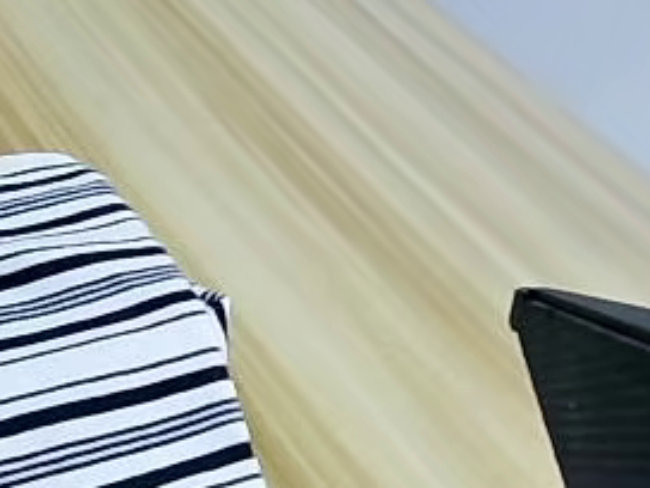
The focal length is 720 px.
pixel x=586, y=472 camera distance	0.089 m
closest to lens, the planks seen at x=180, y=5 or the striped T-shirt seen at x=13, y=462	the striped T-shirt
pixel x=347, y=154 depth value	0.420 m
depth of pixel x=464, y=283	0.373 m
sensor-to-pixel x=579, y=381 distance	0.091 m
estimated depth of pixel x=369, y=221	0.367 m
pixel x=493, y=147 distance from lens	0.612 m
